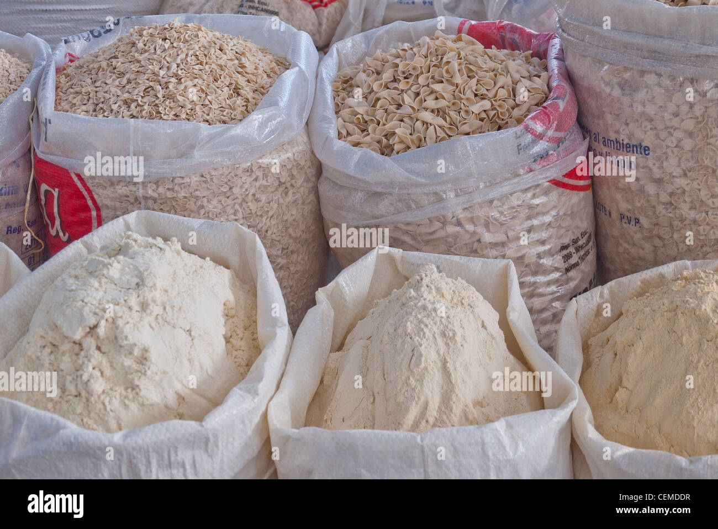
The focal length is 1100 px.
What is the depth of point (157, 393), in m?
1.700
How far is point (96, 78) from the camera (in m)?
2.229
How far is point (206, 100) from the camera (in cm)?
213.7
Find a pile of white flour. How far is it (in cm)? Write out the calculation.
Position in the image: (421, 364)
Opposite edges: (315, 394), (502, 340)
Apparent span = sqrt((502 - 315)^2 + (394 - 340)^2) = 195 px
True span: about 31.0 cm
Depth = focal length * true span / apparent span = 1100 * 31.0 / 195 = 174.9 cm
